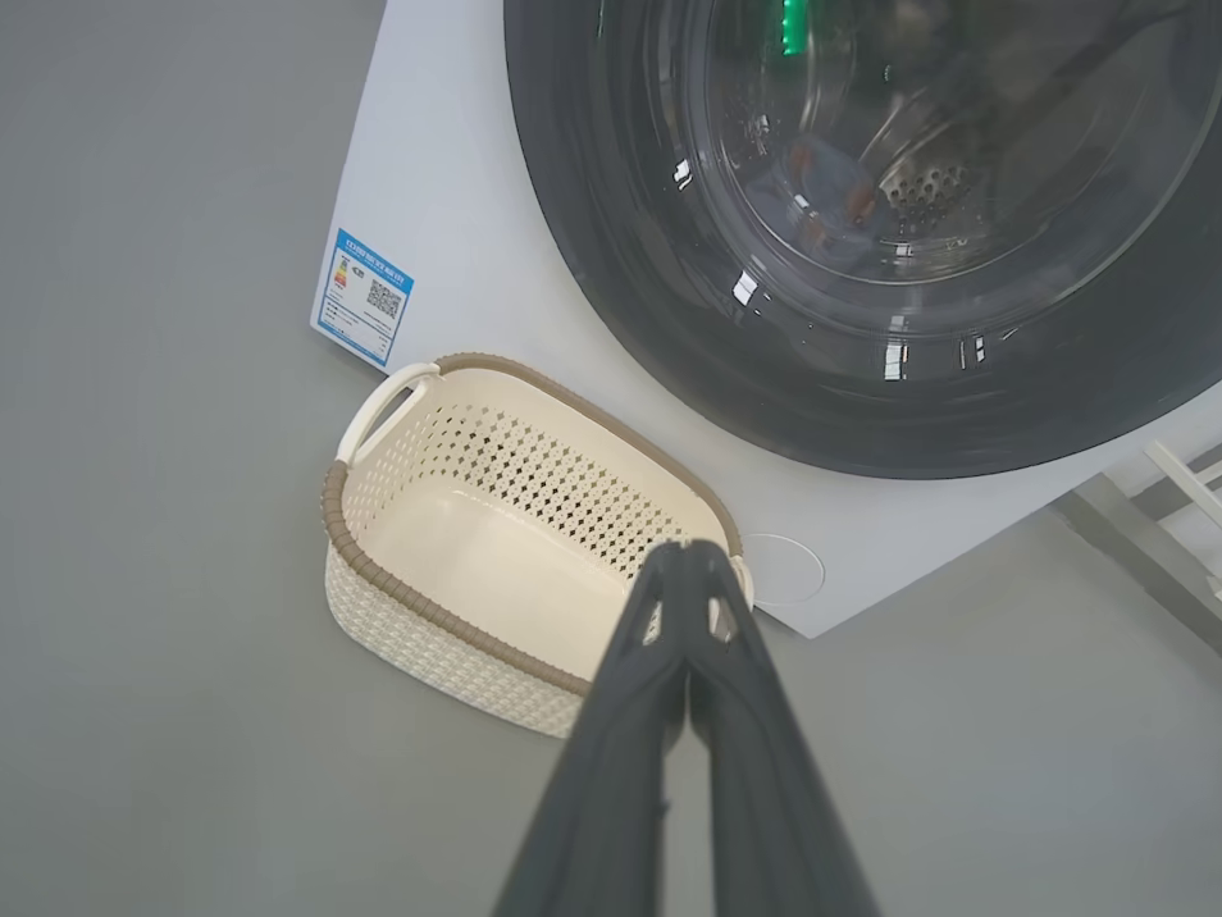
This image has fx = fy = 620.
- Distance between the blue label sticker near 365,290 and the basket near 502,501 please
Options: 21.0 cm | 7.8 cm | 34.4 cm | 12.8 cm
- 21.0 cm
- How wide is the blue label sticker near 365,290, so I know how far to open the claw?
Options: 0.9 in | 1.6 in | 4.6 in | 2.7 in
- 2.7 in
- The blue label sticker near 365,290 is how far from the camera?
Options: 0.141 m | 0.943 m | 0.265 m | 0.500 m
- 0.500 m
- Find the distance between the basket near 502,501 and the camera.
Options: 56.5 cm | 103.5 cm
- 56.5 cm
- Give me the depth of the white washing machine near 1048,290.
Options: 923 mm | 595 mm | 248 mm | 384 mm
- 384 mm
